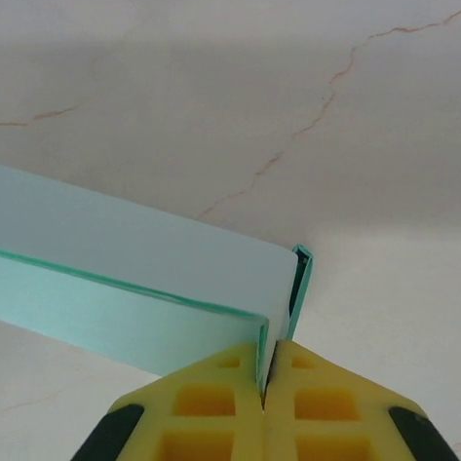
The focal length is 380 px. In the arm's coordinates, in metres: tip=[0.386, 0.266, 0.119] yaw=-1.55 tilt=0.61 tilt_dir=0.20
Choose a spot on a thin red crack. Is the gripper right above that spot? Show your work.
Thin red crack: pixel (450, 18)
Where the gripper would land: (288, 320)
Error right in the image ≈ 0.086 m
Error up in the image ≈ 0.157 m
Image right, in the arm's axes = (cos(yaw), sin(yaw)) = (cos(-1.55), sin(-1.55)) = (0.021, -1.000)
Image up, in the arm's axes = (-sin(yaw), cos(yaw)) = (1.000, 0.021)
Move = error right × image right + error up × image up = 0.086 × (0.021, -1.000) + 0.157 × (1.000, 0.021) = (0.159, -0.083) m
Target = tip + move = (0.386, 0.266) + (0.159, -0.083) = (0.545, 0.183) m
Length of the move = √(0.159² + (-0.083)²) = 0.179 m
Lined up (within 0.02 m)? 0.179 ≥ 0.02, so no
